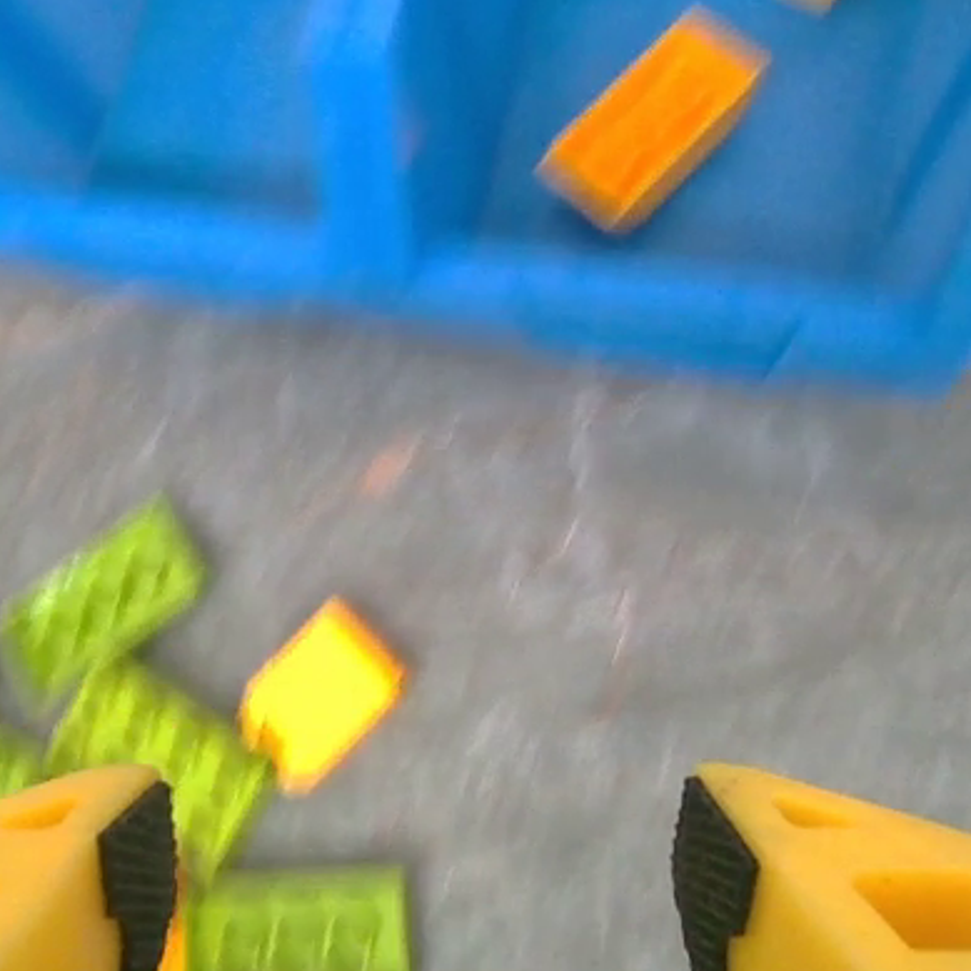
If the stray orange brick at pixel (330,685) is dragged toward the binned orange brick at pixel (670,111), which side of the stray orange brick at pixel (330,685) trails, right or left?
Left.

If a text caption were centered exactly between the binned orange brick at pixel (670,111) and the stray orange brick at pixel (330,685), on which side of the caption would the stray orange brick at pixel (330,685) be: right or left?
Left.

